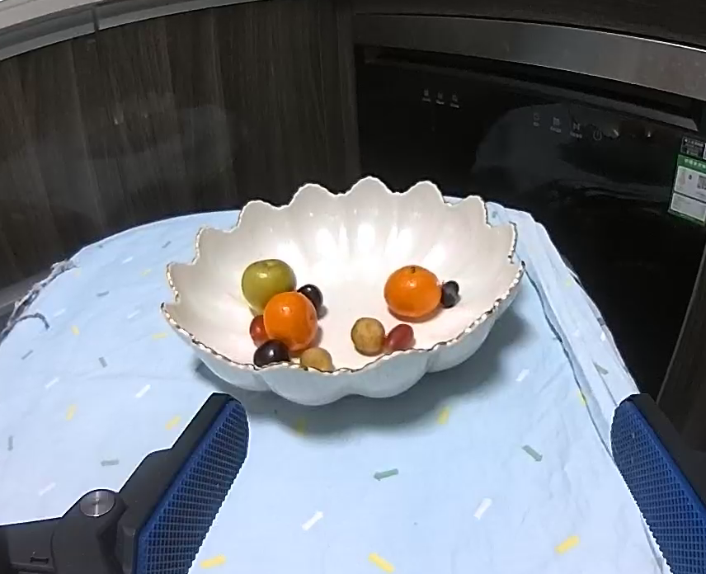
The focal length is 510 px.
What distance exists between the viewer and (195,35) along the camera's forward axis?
64.3 centimetres

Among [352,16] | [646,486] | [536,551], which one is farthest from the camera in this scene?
[352,16]

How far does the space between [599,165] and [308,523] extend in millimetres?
457

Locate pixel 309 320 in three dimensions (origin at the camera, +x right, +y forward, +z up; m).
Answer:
(-0.033, 0.381, -0.025)

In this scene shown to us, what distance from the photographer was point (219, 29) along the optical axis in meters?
0.66

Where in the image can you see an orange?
[289, 321]

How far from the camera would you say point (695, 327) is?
0.46 m

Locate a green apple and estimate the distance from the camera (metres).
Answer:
[270, 283], 0.417 metres

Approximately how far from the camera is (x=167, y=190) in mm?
725

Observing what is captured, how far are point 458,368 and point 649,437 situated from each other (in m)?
0.28

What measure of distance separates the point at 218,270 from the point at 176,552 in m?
0.39

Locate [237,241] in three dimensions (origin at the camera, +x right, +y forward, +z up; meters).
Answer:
(-0.110, 0.474, 0.042)

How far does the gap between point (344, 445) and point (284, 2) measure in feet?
2.20

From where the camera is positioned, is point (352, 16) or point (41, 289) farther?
point (352, 16)

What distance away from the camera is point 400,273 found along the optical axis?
406 millimetres

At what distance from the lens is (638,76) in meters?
0.41

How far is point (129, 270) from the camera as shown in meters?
0.54

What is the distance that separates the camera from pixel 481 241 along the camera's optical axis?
0.42 m

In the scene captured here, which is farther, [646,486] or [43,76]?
[43,76]
